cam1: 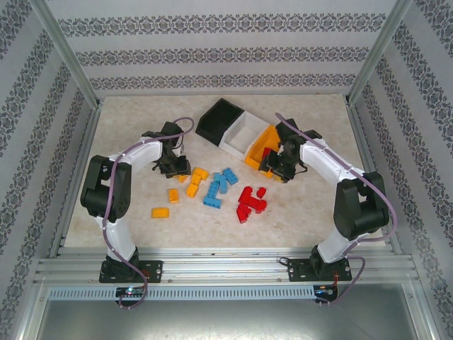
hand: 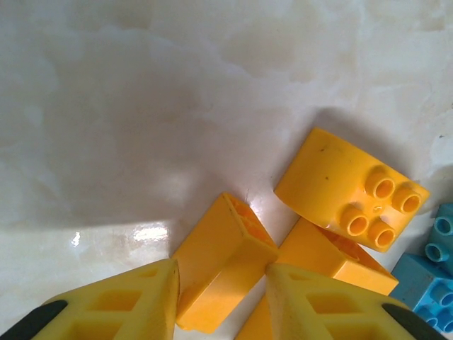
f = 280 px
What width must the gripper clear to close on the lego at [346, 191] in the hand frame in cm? The width of the lego at [346, 191] in the hand frame is 3.0 centimeters.
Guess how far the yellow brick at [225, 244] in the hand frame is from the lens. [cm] The picture puts the yellow brick at [225, 244] in the hand frame at a depth of 9.0 centimeters.
